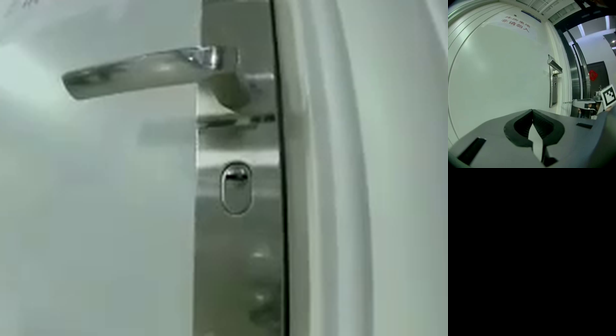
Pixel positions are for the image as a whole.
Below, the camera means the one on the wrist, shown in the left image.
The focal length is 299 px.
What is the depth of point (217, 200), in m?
0.227
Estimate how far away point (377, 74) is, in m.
0.178
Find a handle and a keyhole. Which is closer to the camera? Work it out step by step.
Handle: pixel (149, 72), depth ≈ 19.2 cm
Keyhole: pixel (233, 181), depth ≈ 22.5 cm
Depths: 19.2 < 22.5
Answer: handle
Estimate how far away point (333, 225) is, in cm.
18.6
